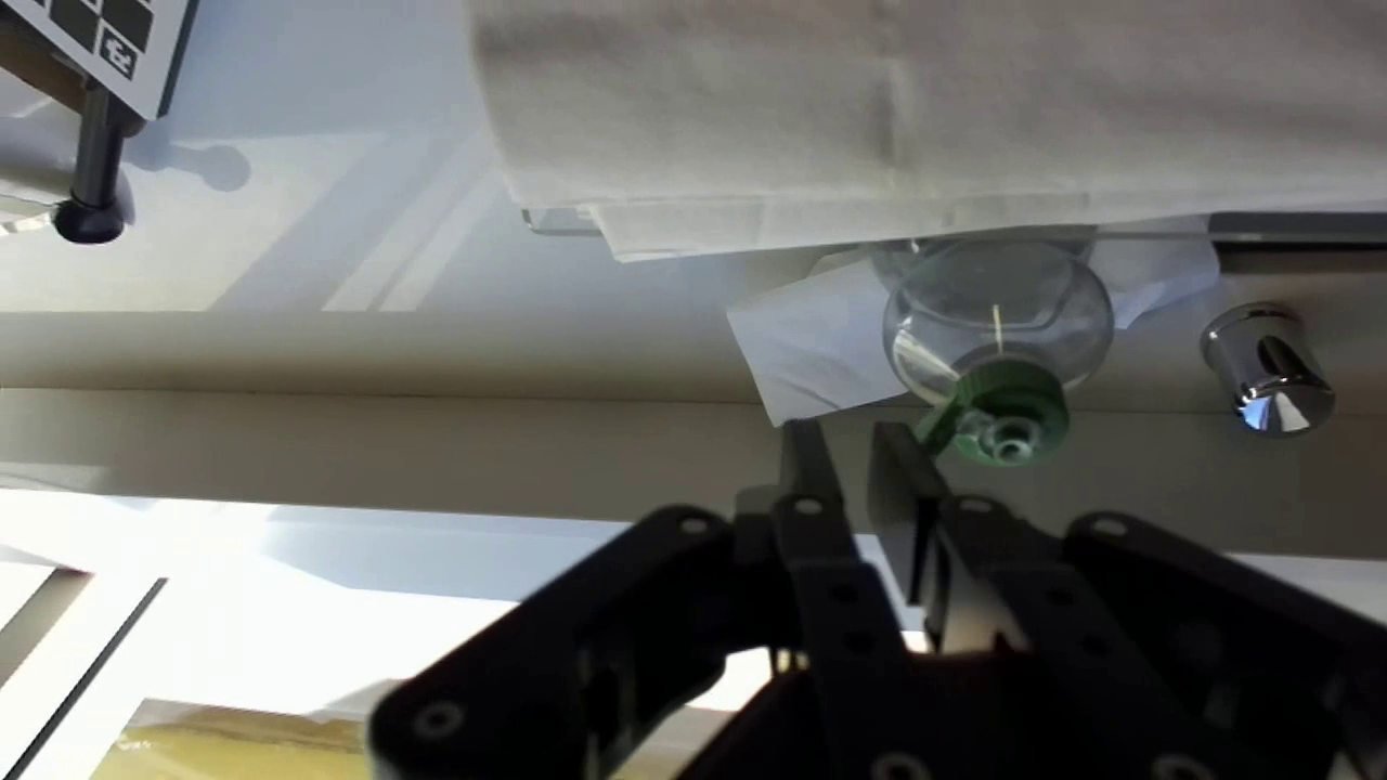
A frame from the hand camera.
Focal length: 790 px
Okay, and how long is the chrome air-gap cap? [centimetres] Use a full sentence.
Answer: At its longest, the chrome air-gap cap measures roughly 7.0 centimetres.
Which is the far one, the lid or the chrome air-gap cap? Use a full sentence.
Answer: Comparing the chrome air-gap cap and the lid, the more distant object is the chrome air-gap cap.
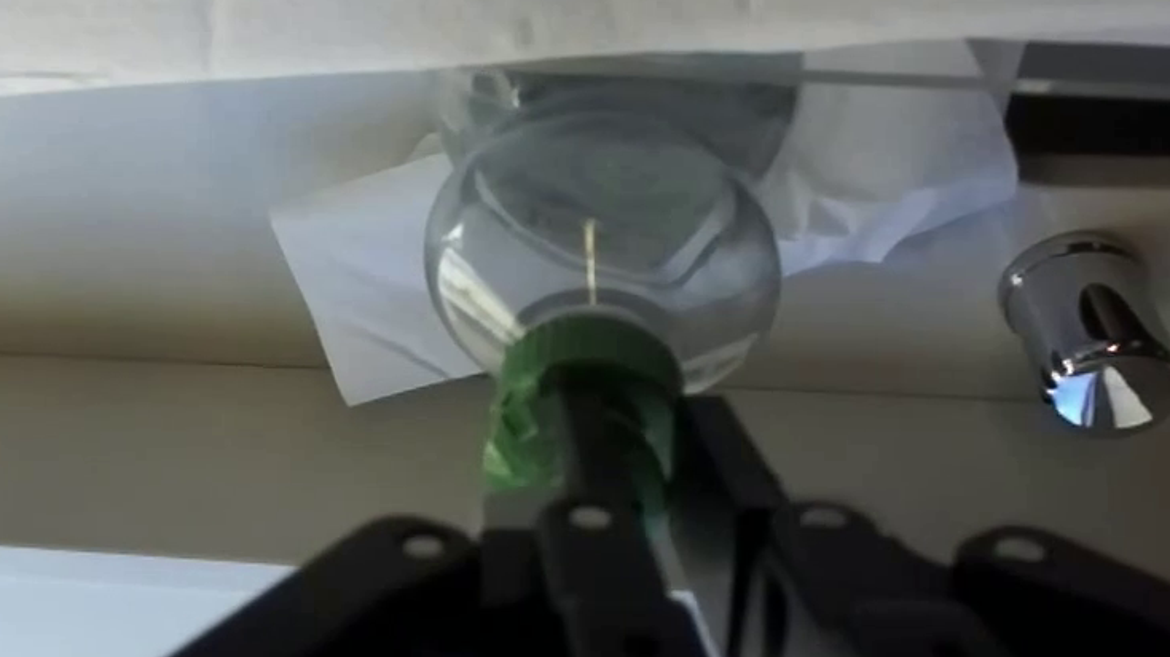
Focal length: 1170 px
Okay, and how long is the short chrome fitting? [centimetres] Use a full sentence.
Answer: At its longest, the short chrome fitting measures roughly 7.0 centimetres.
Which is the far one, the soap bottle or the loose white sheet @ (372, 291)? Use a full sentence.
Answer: Comparing the loose white sheet and the soap bottle, the more distant object is the loose white sheet.
